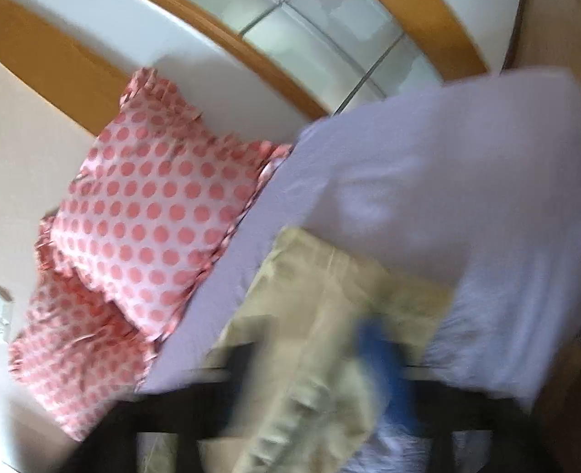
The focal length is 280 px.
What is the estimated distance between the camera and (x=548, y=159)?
99 millimetres

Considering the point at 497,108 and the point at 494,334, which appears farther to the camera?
the point at 497,108

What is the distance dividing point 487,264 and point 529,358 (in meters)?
0.050

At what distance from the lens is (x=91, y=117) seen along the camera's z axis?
1.638 ft

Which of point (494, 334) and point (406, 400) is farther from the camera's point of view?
point (494, 334)

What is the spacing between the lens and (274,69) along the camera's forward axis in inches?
24.76

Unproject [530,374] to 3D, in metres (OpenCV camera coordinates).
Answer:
(0.090, 0.051, 0.067)

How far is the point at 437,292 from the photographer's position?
0.402ft

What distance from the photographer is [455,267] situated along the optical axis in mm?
121

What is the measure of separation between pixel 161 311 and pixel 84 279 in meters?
0.264

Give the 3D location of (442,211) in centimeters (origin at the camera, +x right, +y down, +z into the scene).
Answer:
(8.8, -1.5, 14.7)

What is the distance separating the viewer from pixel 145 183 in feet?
1.443

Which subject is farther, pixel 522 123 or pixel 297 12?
pixel 297 12

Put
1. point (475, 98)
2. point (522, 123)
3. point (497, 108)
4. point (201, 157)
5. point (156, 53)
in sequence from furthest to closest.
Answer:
1. point (156, 53)
2. point (201, 157)
3. point (475, 98)
4. point (497, 108)
5. point (522, 123)

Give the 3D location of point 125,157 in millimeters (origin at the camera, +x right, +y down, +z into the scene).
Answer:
(-312, -149, 448)

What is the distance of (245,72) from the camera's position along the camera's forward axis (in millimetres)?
616

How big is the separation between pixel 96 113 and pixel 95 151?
0.158m

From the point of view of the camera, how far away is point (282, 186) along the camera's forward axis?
40.0cm

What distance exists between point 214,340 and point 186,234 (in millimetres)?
206

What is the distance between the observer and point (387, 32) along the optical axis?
43.48 inches

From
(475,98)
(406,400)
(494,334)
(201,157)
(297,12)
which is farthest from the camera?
(297,12)

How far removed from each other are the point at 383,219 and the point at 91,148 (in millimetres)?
556

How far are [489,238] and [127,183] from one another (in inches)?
20.49
